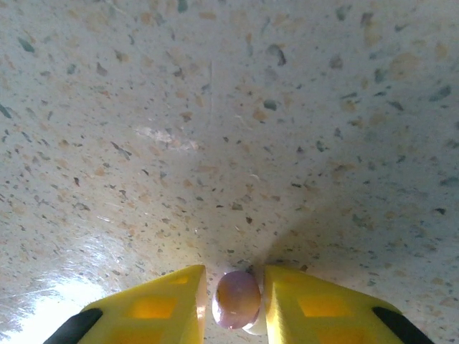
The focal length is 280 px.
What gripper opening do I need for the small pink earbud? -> 0.6 inches.
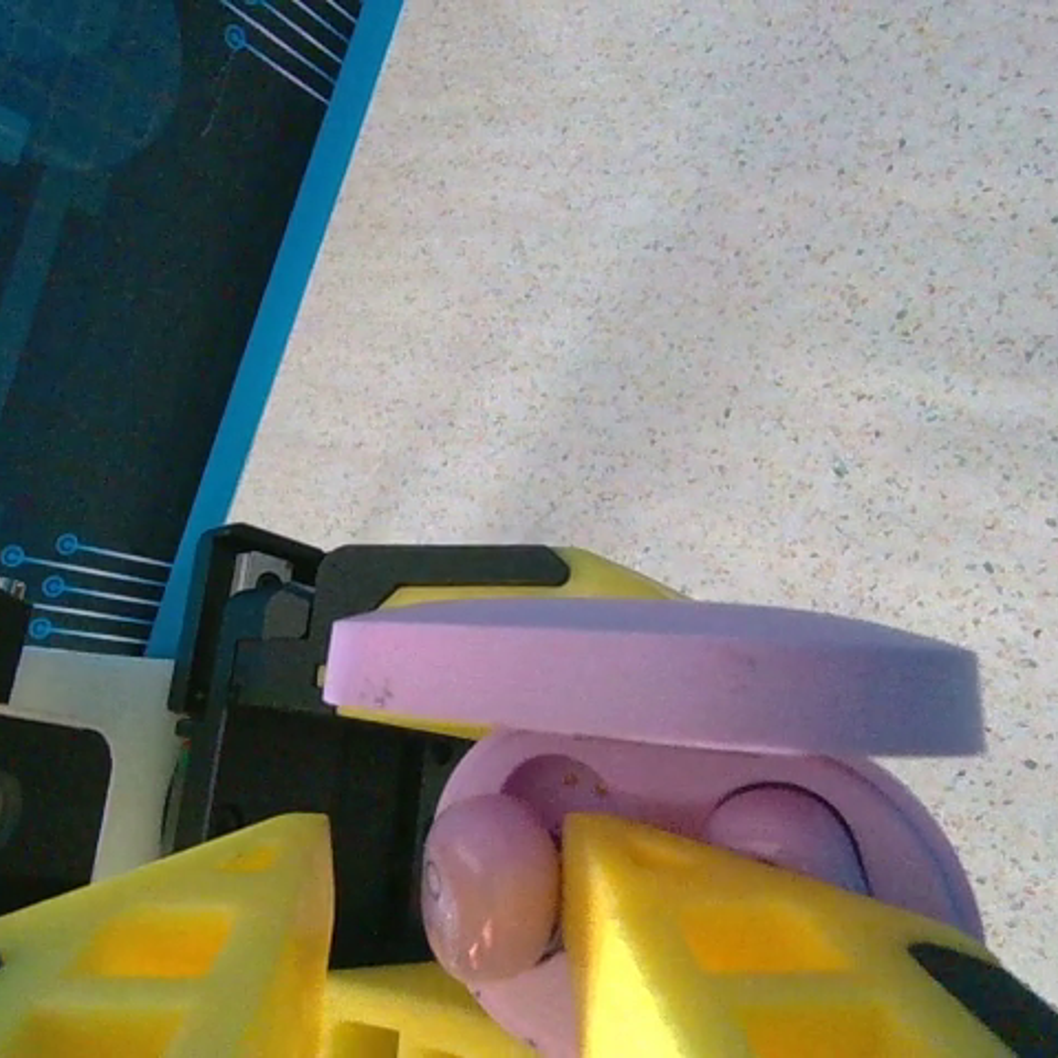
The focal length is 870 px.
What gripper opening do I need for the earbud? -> 0.6 inches.
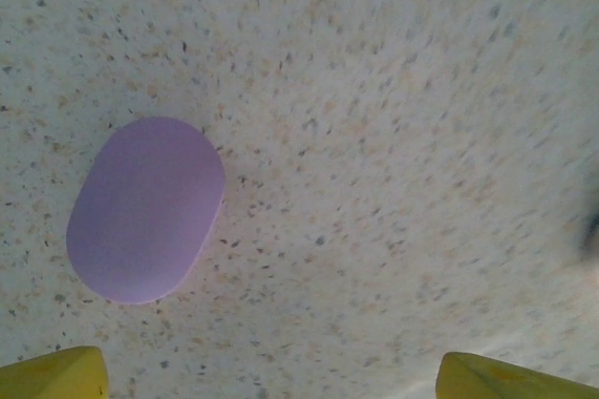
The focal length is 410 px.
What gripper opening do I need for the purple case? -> 1.6 inches.
